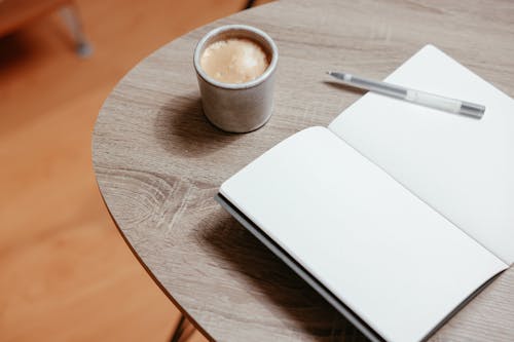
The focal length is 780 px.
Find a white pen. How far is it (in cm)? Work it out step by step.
Pixel: (413, 96)
Edge pixels: (327, 73), (483, 112)
Span in the image = sqrt((483 - 327)^2 + (112 - 73)^2) = 161 px
Physical span: about 14.4 cm
Distance = focal length * physical span / span in the image = 780 * 14.4 / 161 = 69.8 cm
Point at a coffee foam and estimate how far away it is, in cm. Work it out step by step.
Pixel: (234, 61)
Edge pixels: (200, 61), (268, 60)
Span in the image = sqrt((268 - 200)^2 + (61 - 60)^2) = 68 px
Physical span: about 5.8 cm
Distance = focal length * physical span / span in the image = 780 * 5.8 / 68 = 66.5 cm
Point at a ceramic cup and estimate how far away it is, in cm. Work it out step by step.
Pixel: (237, 96)
Edge pixels: (235, 25), (239, 131)
Span in the image = sqrt((239 - 235)^2 + (131 - 25)^2) = 106 px
Physical span: about 9.2 cm
Distance = focal length * physical span / span in the image = 780 * 9.2 / 106 = 67.7 cm
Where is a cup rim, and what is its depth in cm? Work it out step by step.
Pixel: (235, 85)
Edge pixels: (193, 58), (278, 57)
Span in the image = sqrt((278 - 193)^2 + (58 - 57)^2) = 85 px
Physical span: about 7.0 cm
Distance = focal length * physical span / span in the image = 780 * 7.0 / 85 = 64.2 cm
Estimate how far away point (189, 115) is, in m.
0.718
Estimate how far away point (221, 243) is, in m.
0.644
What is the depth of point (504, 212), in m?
0.642
